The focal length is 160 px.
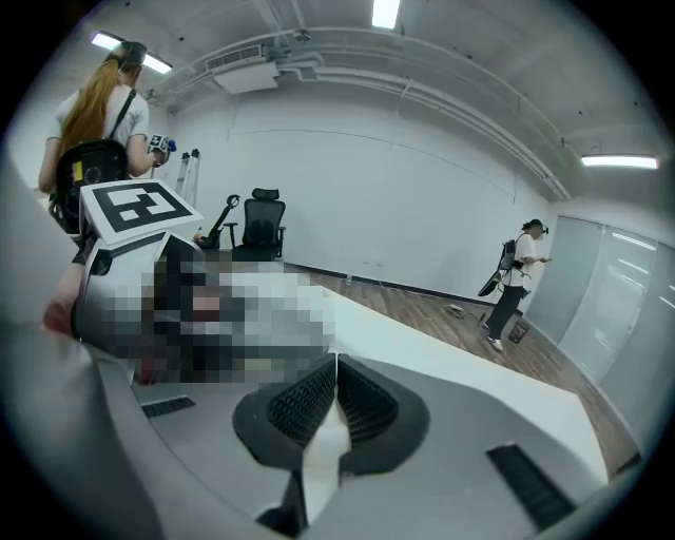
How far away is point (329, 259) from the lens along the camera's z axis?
2.435 meters

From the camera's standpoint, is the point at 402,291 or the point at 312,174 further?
the point at 402,291

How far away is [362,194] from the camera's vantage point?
207.6 cm

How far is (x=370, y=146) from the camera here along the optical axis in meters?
1.840

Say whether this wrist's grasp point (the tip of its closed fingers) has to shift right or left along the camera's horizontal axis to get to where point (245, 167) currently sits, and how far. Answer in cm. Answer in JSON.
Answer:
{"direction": "left", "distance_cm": 143.7}

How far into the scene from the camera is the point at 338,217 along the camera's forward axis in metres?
2.210

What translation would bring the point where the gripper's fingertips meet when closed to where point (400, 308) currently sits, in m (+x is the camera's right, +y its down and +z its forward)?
(0.817, 0.387, 1.853)

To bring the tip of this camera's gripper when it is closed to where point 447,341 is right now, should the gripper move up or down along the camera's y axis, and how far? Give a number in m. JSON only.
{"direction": "down", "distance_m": 0.666}

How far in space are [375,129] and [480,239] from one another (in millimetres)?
2405

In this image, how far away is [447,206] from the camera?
202.0cm

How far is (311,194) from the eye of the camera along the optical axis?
2117 mm

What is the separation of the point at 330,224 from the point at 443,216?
1722 mm

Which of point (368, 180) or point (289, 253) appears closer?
point (368, 180)

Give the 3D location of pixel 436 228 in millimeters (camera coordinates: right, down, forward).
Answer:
(1495, -704, 2143)

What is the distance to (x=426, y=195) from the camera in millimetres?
2004

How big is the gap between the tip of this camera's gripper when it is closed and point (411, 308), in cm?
217.5

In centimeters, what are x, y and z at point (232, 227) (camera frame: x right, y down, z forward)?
(-115.1, -51.9, 152.0)

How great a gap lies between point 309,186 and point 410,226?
1.580 metres

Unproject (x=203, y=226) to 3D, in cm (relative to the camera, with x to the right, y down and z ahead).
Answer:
(-246.8, -88.9, 233.5)

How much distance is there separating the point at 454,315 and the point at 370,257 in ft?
4.948

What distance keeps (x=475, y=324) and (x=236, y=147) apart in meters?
4.529

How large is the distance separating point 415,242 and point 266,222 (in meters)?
2.092

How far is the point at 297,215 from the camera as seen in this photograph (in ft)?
7.323

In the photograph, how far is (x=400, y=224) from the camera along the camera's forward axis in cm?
217.4
